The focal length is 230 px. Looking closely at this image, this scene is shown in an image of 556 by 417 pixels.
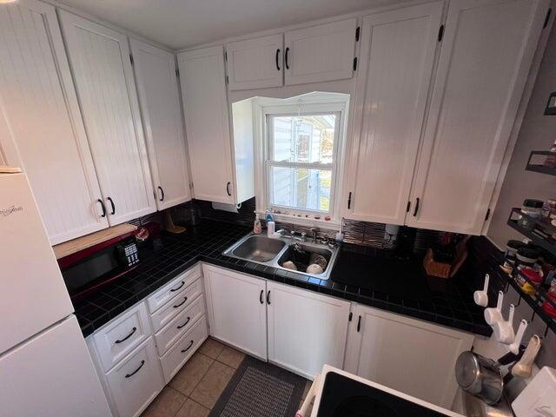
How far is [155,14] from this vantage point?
122cm

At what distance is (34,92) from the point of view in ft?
3.47

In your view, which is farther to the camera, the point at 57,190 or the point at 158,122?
the point at 158,122

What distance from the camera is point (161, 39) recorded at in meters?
1.51

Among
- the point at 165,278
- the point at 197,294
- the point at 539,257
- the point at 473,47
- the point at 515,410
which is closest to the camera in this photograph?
the point at 515,410

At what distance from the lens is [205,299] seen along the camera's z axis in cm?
185

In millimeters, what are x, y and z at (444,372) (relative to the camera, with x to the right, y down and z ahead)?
(898, 884, 1228)

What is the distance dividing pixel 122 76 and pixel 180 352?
191cm

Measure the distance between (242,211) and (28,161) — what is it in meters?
1.43

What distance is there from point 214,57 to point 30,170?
1230 mm

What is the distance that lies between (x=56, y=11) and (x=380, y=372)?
8.47 ft

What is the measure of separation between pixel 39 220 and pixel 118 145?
751 millimetres

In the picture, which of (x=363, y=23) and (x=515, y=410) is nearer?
(x=515, y=410)

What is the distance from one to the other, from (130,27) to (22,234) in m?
1.30

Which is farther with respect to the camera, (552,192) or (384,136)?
(384,136)

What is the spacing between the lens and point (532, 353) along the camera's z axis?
732 millimetres

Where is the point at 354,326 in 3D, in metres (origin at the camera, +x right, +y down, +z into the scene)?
(0.46, 0.70, 1.36)

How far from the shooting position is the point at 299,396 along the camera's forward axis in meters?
1.59

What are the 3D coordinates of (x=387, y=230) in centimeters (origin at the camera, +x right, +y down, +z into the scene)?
(82, 17, 170)

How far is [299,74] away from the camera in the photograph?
54.2 inches

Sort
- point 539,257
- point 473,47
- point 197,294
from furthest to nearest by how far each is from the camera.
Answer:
point 197,294 > point 473,47 > point 539,257

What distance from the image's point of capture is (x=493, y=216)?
3.91 feet

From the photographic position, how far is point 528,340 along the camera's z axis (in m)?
0.86
